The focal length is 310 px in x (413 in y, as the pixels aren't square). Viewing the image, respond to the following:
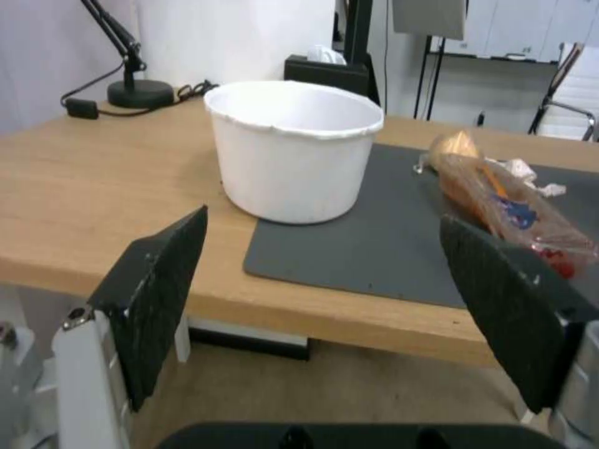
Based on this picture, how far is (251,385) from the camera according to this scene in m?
1.158

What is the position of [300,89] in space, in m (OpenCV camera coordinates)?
(0.003, -0.168, 0.497)

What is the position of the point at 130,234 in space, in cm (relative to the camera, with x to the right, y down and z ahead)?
(-18.5, 0.7, 33.3)

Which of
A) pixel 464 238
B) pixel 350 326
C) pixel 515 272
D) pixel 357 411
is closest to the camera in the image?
pixel 515 272

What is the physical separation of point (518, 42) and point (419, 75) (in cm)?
76.8

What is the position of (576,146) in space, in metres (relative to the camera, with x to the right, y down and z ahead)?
(0.699, -0.150, 0.753)

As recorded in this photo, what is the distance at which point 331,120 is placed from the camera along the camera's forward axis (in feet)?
1.578

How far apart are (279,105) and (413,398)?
1027 millimetres

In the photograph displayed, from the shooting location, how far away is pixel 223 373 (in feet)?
3.892

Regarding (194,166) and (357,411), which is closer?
(194,166)

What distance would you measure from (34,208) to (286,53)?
641 mm

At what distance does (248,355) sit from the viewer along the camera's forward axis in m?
1.252

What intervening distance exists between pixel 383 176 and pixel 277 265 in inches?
10.17

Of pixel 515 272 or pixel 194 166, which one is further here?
pixel 194 166

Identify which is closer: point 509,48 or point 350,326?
point 350,326

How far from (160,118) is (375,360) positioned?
1.060m

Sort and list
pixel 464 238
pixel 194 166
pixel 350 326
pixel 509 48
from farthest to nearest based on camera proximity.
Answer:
pixel 509 48 > pixel 194 166 > pixel 350 326 > pixel 464 238

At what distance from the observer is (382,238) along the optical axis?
0.361 metres

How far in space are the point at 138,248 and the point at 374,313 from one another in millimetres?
225

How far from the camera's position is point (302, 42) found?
81.1 centimetres

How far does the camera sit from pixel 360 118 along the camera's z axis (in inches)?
17.21

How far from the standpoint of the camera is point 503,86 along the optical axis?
109.37 inches

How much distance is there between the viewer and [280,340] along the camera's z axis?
1.251 m
